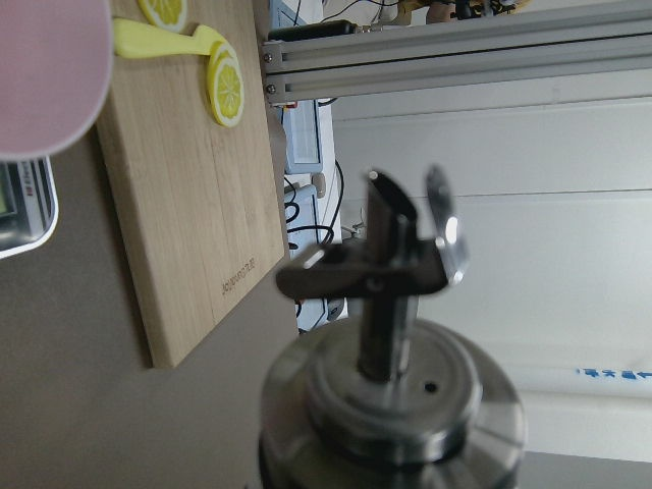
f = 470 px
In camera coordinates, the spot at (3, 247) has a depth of 8.1 in.
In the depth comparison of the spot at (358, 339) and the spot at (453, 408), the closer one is the spot at (453, 408).
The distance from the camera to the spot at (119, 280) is 12.0 in.
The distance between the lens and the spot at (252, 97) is 18.4 in.
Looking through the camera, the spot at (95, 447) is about 11.2 in away.
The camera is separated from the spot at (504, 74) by 18.6 in.
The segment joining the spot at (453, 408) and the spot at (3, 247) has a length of 7.8 in.
